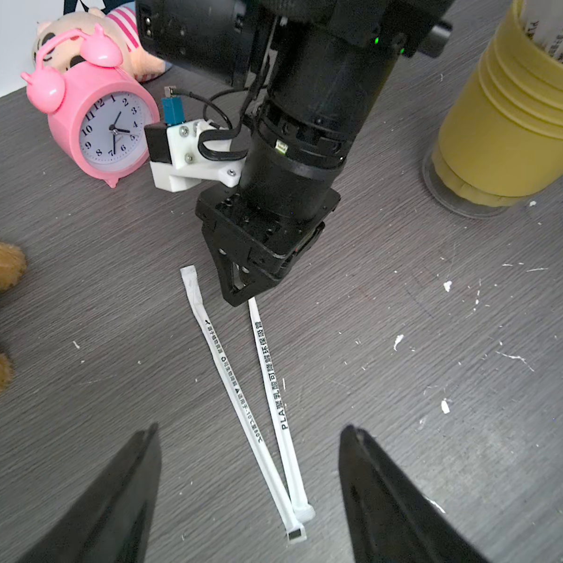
Robot, how far forward along the gripper's axis is the pink alarm clock from your fingertips?
[1] 0.063 m [2] 0.030 m [3] 0.278 m [4] 0.132 m
-> 3
How far left or right should I steer the arm to line up with the pink alarm clock?
[1] left 0.141 m [2] right 0.141 m
-> 1
how much up/down does the arm need to go, in the gripper's frame, to face the pink alarm clock straight on
[1] down 0.081 m [2] up 0.081 m
-> 2
